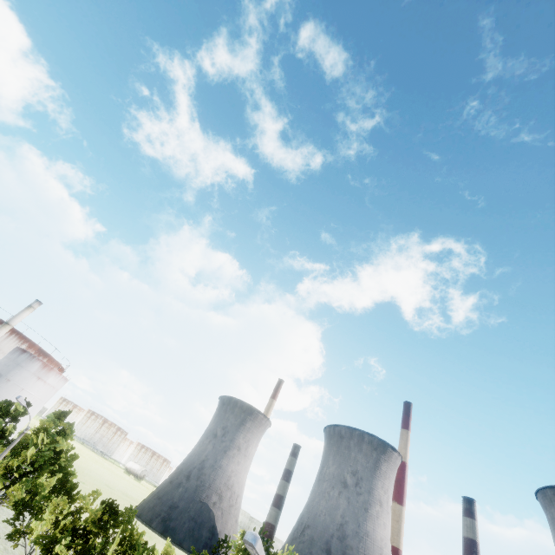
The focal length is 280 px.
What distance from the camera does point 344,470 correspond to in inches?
3078

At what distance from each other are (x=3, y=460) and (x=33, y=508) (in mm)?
5411

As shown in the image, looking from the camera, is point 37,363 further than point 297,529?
No

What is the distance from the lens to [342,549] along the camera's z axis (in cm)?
6469

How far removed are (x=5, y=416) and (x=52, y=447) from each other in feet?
40.6

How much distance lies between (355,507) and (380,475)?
11.2 metres

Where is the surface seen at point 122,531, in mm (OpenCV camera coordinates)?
(-12220, 20024, 21906)

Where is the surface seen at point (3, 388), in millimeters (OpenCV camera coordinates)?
(-53703, 21702, 54469)

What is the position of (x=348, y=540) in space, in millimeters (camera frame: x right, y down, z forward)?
(16825, 62656, 66062)

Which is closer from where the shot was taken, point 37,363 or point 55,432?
point 55,432

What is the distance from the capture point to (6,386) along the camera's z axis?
180 feet

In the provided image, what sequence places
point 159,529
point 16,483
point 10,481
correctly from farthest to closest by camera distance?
point 159,529 > point 10,481 > point 16,483

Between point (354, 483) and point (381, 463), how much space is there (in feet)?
33.6

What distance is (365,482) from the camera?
75.5 m

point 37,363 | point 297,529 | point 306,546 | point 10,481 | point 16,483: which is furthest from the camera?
point 297,529

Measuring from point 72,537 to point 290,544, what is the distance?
75.3 m

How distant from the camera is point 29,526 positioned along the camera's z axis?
20.3m

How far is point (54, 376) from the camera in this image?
198 feet

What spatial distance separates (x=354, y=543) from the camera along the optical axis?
65.7 m

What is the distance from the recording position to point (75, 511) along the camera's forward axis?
2086 centimetres

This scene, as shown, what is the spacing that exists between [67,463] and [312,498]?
69944 millimetres

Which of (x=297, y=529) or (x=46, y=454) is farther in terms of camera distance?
(x=297, y=529)

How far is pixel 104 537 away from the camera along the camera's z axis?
1950 centimetres
